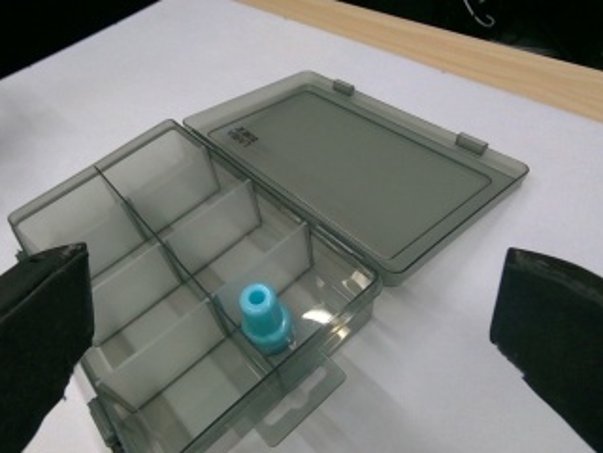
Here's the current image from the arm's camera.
the on-screen vertical direction for getting the light blue bead to the lid is up
To place the light blue bead at the lid, the robot would have to move it horizontally to the right in the image.
